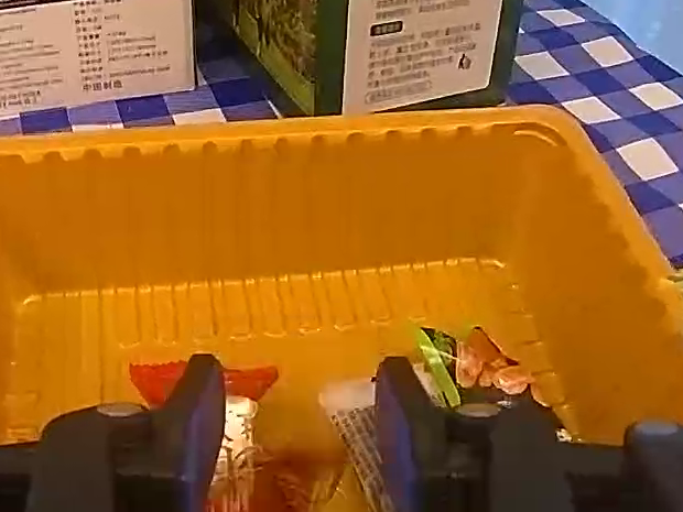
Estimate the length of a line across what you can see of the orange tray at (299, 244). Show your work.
Real size ≈ 12.8 cm
Edges: (316, 444), (321, 117)
Size in pixels = √((321 - 316)² + (444 - 117)²) = 327 px
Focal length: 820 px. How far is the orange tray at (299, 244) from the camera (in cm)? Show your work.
Depth = focal length · real size / size in pixels = 820 · 12.8 / 327 = 32.1 cm
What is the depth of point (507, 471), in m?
0.085
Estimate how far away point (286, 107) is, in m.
0.444
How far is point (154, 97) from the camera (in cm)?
46.8
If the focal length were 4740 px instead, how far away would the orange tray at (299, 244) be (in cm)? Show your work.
Depth = focal length · real size / size in pixels = 4740 · 12.8 / 327 = 185.5 cm
